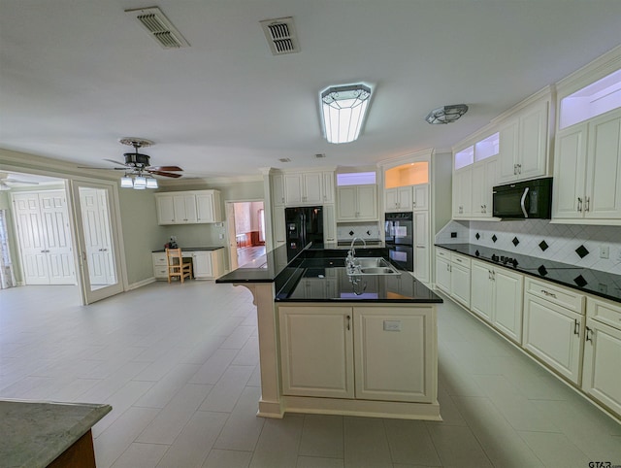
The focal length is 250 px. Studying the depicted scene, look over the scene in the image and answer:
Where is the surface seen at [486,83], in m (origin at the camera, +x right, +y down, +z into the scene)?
(1.54, -1.31, 2.16)

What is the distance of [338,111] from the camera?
92.6 inches

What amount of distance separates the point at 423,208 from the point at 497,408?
3302 mm

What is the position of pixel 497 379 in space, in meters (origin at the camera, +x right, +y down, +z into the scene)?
(1.69, 1.31, 2.24)

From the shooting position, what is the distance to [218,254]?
6.47m

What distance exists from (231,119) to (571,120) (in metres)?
3.25

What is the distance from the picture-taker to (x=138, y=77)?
72.4 inches

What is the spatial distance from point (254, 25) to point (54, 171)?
16.0 feet

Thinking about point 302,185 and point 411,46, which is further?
point 302,185

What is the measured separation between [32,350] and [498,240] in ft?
21.1

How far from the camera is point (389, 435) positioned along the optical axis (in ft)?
5.60

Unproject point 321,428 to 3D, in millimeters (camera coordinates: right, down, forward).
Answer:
(81, 1406, 1791)

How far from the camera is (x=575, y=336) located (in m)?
1.93

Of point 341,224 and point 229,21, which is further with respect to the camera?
point 341,224

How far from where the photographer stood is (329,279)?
2.48m

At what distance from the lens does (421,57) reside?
5.72 feet

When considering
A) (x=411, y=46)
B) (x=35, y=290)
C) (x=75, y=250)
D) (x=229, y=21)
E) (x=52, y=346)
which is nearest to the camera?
(x=229, y=21)

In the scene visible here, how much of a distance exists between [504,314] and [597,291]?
1100mm

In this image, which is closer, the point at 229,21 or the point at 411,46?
the point at 229,21

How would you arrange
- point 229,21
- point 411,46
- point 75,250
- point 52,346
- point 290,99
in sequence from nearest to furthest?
point 229,21 < point 411,46 < point 290,99 < point 52,346 < point 75,250

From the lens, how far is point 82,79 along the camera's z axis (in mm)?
1836

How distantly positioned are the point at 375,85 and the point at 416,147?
2.47 meters

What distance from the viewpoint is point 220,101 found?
2275 mm
